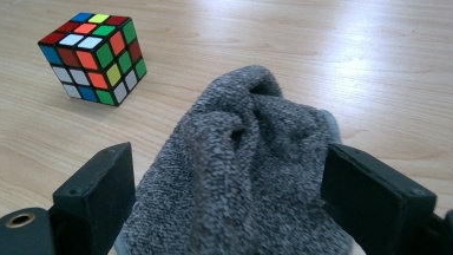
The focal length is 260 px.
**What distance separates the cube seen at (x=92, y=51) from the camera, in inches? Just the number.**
7.7

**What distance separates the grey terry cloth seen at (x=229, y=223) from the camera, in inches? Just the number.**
3.9

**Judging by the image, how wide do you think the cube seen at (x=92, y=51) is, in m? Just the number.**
0.078

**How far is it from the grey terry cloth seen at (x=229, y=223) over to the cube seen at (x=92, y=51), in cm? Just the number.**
16.8

